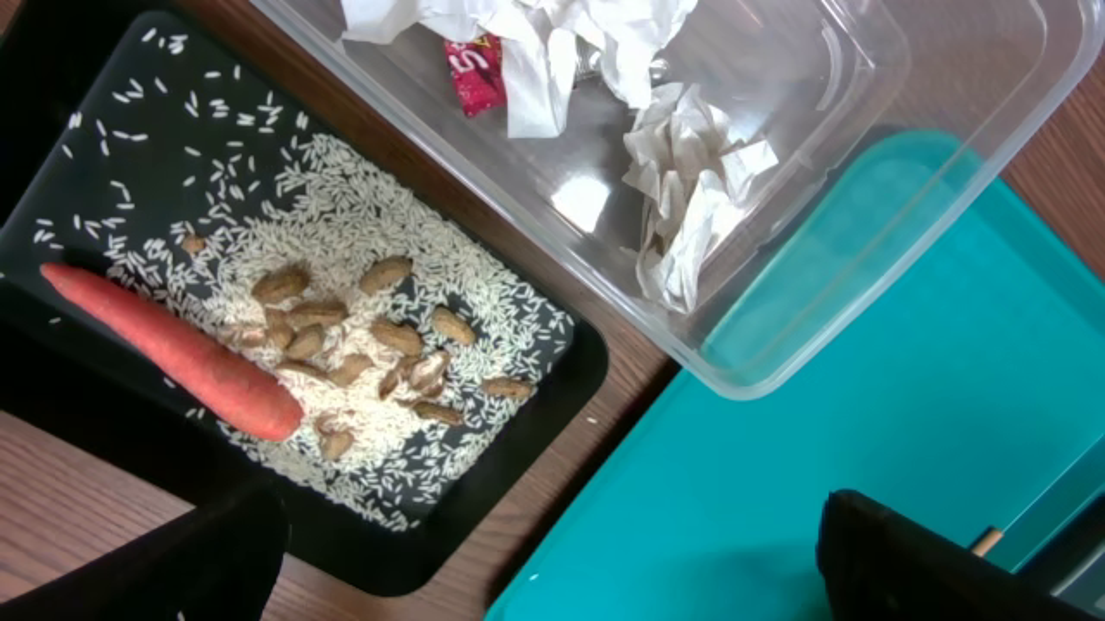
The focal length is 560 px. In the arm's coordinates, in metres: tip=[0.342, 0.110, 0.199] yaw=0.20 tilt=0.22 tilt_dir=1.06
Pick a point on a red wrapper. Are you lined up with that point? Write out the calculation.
Red wrapper: at (473, 57)
Where the gripper would land: (494, 266)
Gap right in the image ≈ -0.009 m
Gap up in the image ≈ 0.094 m
Image right, in the arm's axes = (cos(yaw), sin(yaw)) = (cos(0.20), sin(0.20)) = (0.980, 0.199)
Image up, in the arm's axes = (-sin(yaw), cos(yaw)) = (-0.199, 0.980)
Move = gap right * image right + gap up * image up = -0.009 * (0.980, 0.199) + 0.094 * (-0.199, 0.980) = (-0.028, 0.090) m
New position = tip + move = (0.342, 0.110) + (-0.028, 0.090) = (0.314, 0.200) m
Length of the move = sqrt((-0.028)^2 + 0.090^2) = 0.094 m
Lined up (within 0.02 m)? 0.094 >= 0.02, so no
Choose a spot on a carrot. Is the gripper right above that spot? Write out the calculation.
Carrot: at (235, 388)
Where the gripper would land: (494, 266)
Gap right in the image ≈ -0.127 m
Gap up in the image ≈ -0.053 m
Image right, in the arm's axes = (cos(yaw), sin(yaw)) = (cos(0.20), sin(0.20)) = (0.980, 0.199)
Image up, in the arm's axes = (-sin(yaw), cos(yaw)) = (-0.199, 0.980)
Move = gap right * image right + gap up * image up = -0.127 * (0.980, 0.199) + (-0.053) * (-0.199, 0.980) = (-0.114, -0.077) m
New position = tip + move = (0.342, 0.110) + (-0.114, -0.077) = (0.228, 0.033) m
Length of the move = sqrt((-0.114)^2 + (-0.077)^2) = 0.138 m
Lined up (within 0.02 m)? 0.138 >= 0.02, so no
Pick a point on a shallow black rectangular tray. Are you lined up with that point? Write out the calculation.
Shallow black rectangular tray: at (109, 414)
Where the gripper would land: (494, 266)
Gap right in the image ≈ -0.190 m
Gap up in the image ≈ -0.067 m
Image right, in the arm's axes = (cos(yaw), sin(yaw)) = (cos(0.20), sin(0.20)) = (0.980, 0.199)
Image up, in the arm's axes = (-sin(yaw), cos(yaw)) = (-0.199, 0.980)
Move = gap right * image right + gap up * image up = -0.190 * (0.980, 0.199) + (-0.067) * (-0.199, 0.980) = (-0.173, -0.103) m
New position = tip + move = (0.342, 0.110) + (-0.173, -0.103) = (0.169, 0.007) m
Length of the move = sqrt((-0.173)^2 + (-0.103)^2) = 0.201 m
Lined up (within 0.02 m)? 0.201 >= 0.02, so no
